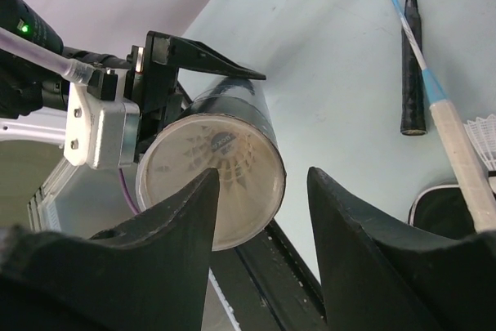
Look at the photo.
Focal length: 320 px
Prompt: If we moved the white racket handle instead of the camera, which way sideways would it need to go to be horizontally centred in the photo?
Response: left

Prompt: Please indicate whether the robot's gripper is to the left or right of the white feather shuttlecock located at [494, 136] in the image.
Response: left

Prompt: How do I get the white feather shuttlecock located at [494, 136] to the location of the white tube located at [77, 72]? Answer in camera directions: left/right, up/down, forward/back. Give it in inches.
Response: left: 13 inches, up: 1 inch and back: 6 inches

Prompt: To get the white racket handle to the white feather shuttlecock, which way does it have to go in the frame: down or up?
Response: up

Prompt: Is the white tube a place that the white racket handle reaches by moving closer to the camera or farther from the camera?
Response: closer

